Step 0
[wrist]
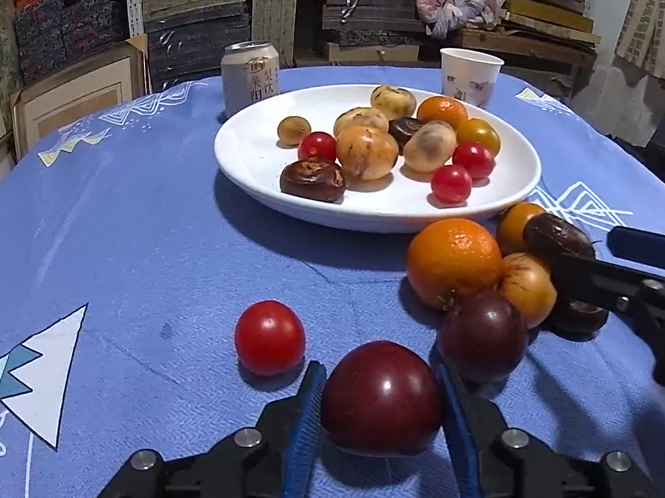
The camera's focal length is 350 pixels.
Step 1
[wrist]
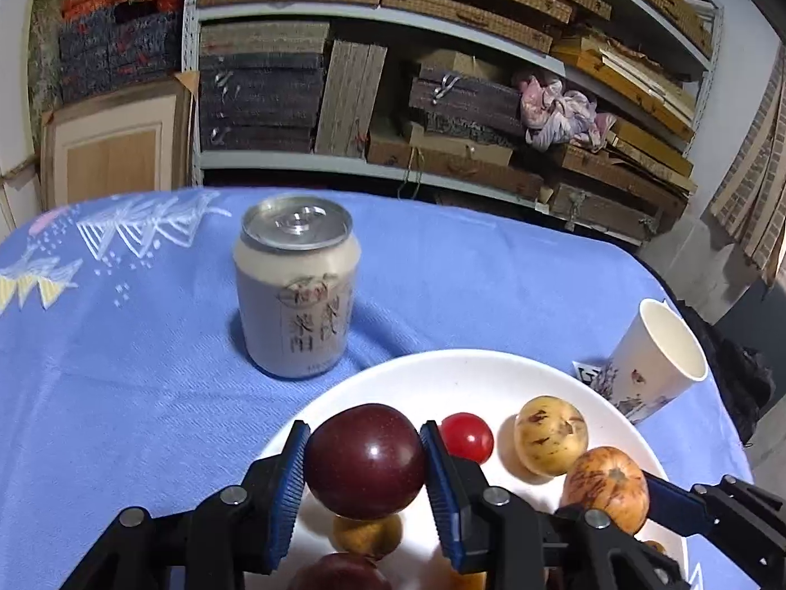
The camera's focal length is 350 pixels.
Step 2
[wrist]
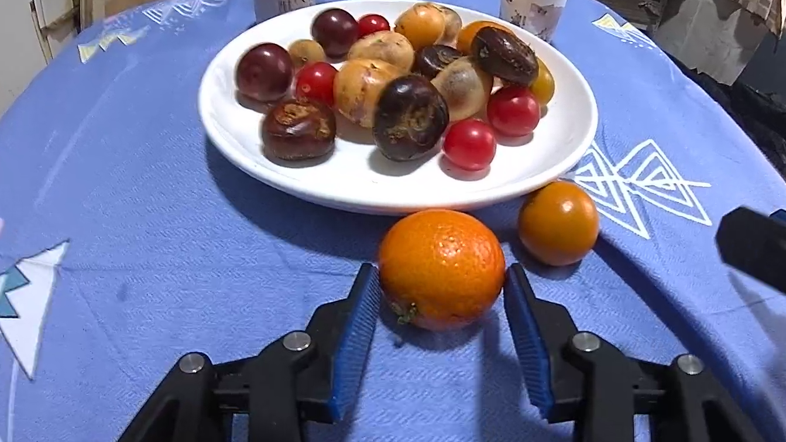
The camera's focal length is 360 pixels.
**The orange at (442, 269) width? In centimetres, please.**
~4.3 cm

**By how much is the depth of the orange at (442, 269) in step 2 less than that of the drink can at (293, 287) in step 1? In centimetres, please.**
3.9 cm

